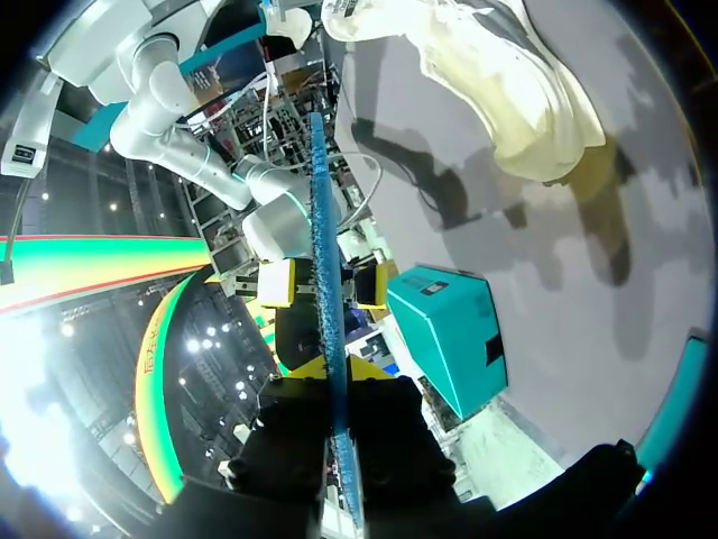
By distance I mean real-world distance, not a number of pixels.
What is the distance between the point at [204, 279] and the point at [321, 108], measured point to point? Roughly is fine.
=> 5.2 m
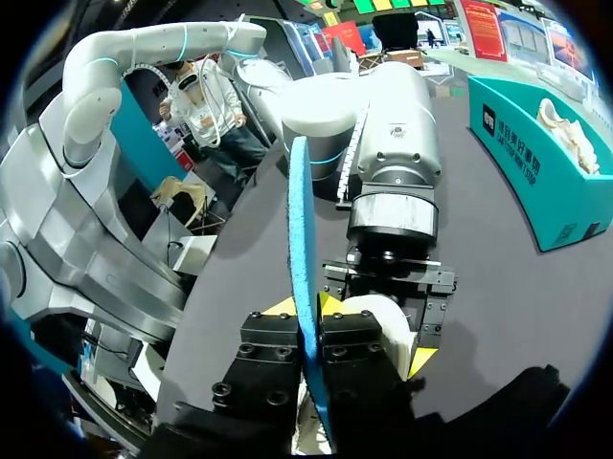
What is the distance between the point at [145, 180] and the point at [374, 209], measured point to point? Roughly is fine.
=> 2.2 m
